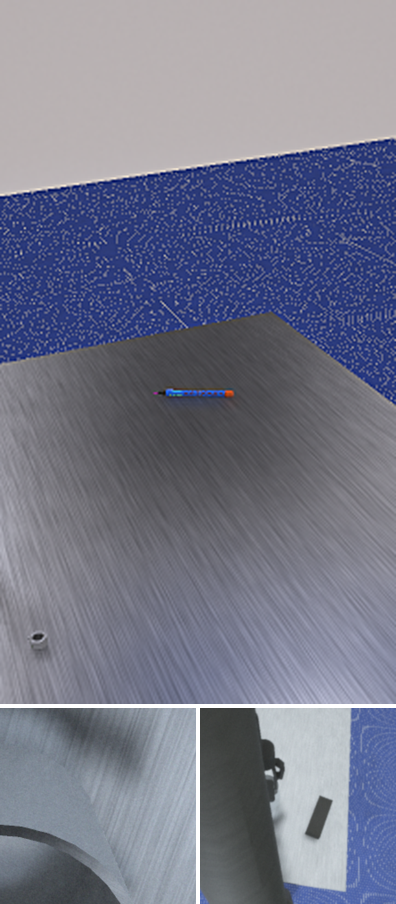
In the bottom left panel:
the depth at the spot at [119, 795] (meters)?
The depth is 0.249 meters.
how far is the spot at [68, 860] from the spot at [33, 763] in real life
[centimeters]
Roughly 5.2 centimeters.
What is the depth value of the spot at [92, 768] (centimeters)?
It's 24.4 centimeters away.
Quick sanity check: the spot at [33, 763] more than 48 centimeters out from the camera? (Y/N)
N
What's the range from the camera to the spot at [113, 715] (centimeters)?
23.8 centimeters from the camera.
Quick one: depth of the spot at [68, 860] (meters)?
Close to 0.251 meters.
